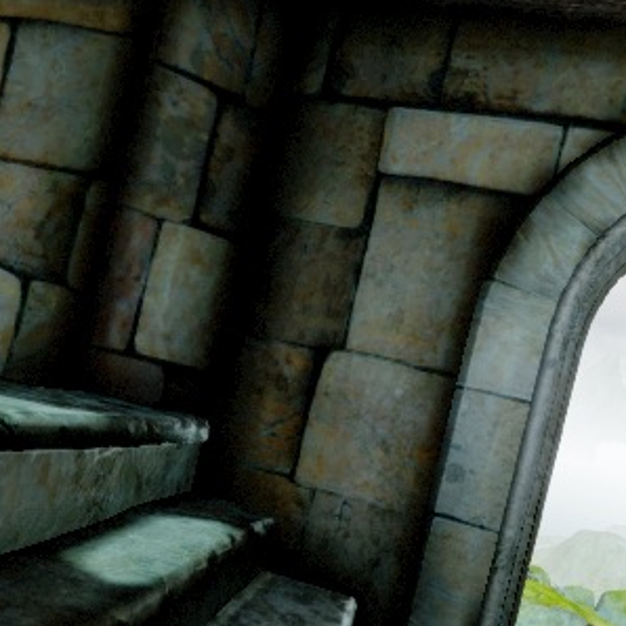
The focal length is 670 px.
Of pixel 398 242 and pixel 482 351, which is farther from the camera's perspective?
pixel 398 242

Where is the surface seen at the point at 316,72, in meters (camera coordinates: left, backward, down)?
(-0.01, -2.48, -0.82)

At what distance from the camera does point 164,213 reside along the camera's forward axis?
2.28 m

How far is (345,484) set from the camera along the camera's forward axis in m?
2.22

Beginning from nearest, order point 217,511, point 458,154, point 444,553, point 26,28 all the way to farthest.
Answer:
point 217,511
point 444,553
point 458,154
point 26,28

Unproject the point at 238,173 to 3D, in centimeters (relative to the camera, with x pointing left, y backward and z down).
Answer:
(26, -241, -47)

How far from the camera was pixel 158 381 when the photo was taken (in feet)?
7.46

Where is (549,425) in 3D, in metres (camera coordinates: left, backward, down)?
(-0.77, -2.17, 0.37)

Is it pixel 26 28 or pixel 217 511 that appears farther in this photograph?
pixel 26 28

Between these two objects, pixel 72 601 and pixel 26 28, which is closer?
pixel 72 601

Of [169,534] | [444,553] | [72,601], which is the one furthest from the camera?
[444,553]

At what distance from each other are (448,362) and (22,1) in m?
1.93

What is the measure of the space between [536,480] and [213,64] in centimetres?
174

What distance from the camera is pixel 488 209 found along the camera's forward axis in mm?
2262

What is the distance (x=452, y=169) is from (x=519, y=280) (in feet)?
1.45

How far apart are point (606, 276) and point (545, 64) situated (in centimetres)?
71

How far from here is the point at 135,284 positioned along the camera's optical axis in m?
2.23

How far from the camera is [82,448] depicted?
144cm

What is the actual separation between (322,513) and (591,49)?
1.74m

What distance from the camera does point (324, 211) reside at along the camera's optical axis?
2.39m

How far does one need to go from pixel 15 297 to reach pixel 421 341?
139 centimetres

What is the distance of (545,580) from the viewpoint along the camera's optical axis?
45.6m

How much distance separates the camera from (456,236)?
2.27m
